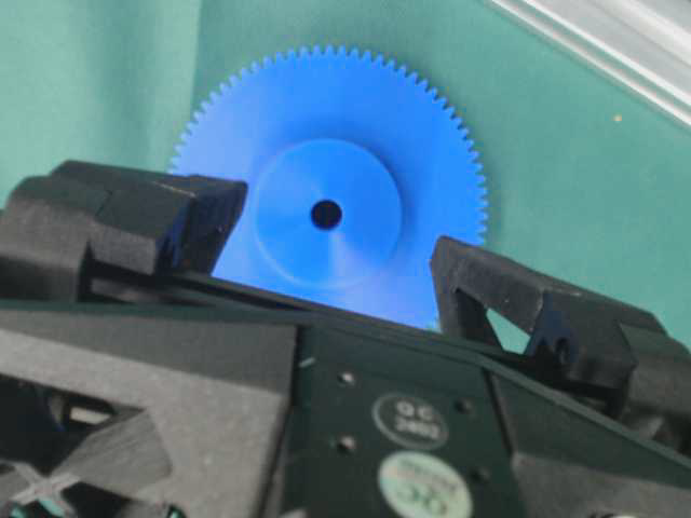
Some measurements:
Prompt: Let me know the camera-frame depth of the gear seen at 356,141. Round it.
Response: about 23 centimeters

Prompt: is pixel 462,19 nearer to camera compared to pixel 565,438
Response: no

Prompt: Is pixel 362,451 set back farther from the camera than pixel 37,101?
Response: no

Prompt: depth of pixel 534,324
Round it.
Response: about 14 centimeters

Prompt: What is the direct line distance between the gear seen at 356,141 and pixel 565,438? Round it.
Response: about 15 centimeters

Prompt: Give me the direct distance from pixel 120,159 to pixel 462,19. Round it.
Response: about 12 centimeters

